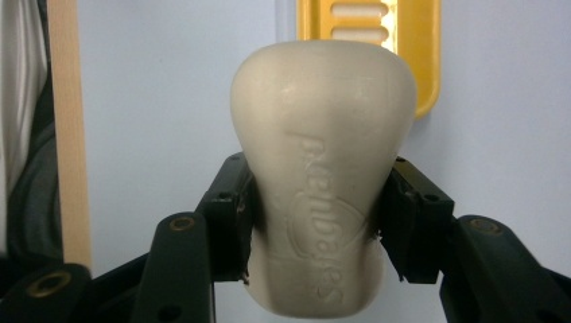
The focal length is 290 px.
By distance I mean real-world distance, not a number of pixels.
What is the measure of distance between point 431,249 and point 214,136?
7.11 inches

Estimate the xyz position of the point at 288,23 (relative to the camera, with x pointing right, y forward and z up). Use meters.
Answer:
(0.003, 0.220, 0.104)

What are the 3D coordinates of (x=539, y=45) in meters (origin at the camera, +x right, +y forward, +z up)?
(0.201, 0.230, 0.092)

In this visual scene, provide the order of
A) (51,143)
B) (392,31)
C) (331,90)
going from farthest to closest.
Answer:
(51,143) → (392,31) → (331,90)

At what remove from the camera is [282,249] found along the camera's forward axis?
0.076m

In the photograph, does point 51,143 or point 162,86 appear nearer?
point 162,86

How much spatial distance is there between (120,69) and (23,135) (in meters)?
0.110

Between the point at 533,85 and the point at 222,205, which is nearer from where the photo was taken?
the point at 222,205

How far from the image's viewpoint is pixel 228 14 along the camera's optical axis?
21.7 centimetres

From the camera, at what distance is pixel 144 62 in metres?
0.216

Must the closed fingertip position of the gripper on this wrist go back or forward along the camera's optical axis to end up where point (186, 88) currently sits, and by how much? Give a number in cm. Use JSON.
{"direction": "forward", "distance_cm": 10.6}

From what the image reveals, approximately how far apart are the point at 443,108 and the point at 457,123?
1.6 centimetres

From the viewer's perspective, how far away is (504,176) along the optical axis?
0.772ft

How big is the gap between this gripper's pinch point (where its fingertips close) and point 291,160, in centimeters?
4.7

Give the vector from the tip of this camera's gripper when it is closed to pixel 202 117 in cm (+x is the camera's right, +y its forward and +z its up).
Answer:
(-7.1, 10.8, 3.9)

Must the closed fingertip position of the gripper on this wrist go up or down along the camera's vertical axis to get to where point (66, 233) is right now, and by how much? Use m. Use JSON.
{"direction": "down", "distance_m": 0.049}

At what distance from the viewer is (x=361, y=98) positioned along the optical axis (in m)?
0.062

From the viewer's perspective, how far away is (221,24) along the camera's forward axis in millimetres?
217

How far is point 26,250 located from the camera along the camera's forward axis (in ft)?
0.923

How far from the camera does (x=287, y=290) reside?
0.079m

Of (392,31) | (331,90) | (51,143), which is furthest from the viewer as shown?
(51,143)

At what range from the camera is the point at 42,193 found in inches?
10.17

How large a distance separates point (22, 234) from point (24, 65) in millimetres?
155

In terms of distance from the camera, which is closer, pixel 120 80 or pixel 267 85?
pixel 267 85

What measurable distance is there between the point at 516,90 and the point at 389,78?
0.770 feet

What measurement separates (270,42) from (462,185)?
0.619ft

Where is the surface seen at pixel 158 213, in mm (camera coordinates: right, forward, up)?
(-97, 223, -40)
